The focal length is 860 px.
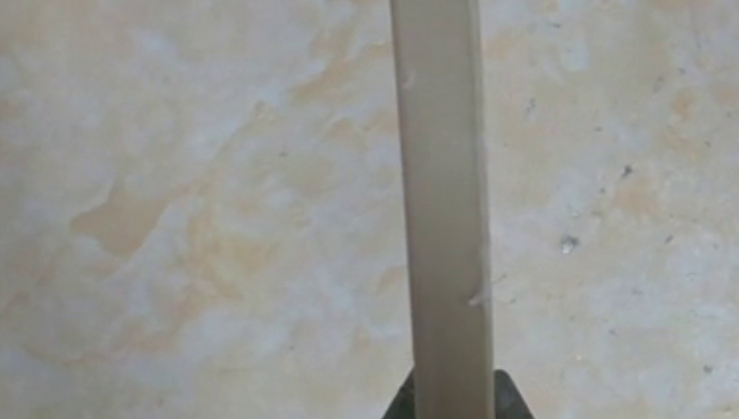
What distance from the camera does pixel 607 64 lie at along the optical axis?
390 mm

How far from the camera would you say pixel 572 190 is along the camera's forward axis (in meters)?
0.388

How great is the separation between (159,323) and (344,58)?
0.144 m

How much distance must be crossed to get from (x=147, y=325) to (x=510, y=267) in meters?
0.165

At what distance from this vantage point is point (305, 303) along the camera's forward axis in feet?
1.274

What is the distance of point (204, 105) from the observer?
1.283 ft

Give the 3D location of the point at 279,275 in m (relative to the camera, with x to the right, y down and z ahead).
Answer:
(-0.039, 0.030, 0.389)

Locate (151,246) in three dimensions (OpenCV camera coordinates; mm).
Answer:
(-95, 17, 390)

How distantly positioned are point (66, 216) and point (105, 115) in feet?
0.155

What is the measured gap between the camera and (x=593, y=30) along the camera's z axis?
1.281 ft

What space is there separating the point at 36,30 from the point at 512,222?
0.224 m

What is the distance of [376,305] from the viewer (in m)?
0.388

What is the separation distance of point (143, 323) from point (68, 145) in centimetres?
8.4

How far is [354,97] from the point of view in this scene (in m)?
0.391

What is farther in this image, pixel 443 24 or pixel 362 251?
pixel 362 251

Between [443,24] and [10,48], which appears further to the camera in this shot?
[10,48]

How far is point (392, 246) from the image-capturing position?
15.30 inches

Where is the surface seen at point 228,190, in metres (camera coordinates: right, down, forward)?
(-0.061, -0.008, 0.390)

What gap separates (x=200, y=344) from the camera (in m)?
0.388
